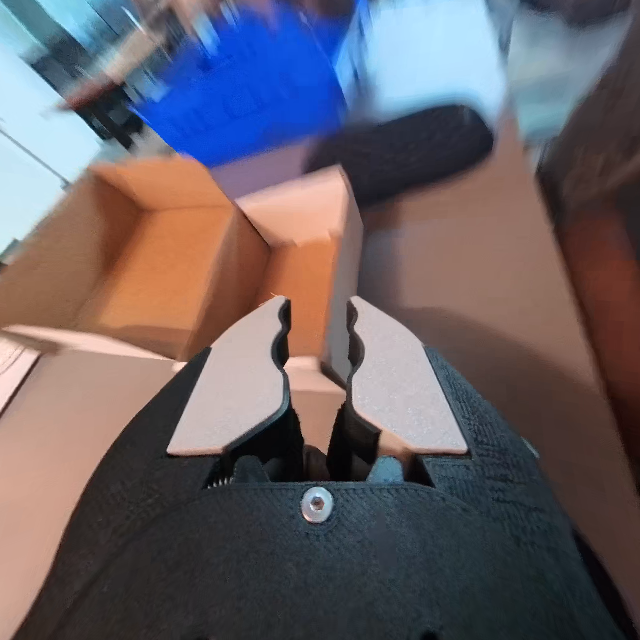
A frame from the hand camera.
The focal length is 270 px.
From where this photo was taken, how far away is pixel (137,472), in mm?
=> 58 millimetres
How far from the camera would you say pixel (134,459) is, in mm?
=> 60 millimetres
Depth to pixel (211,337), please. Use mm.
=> 205 millimetres
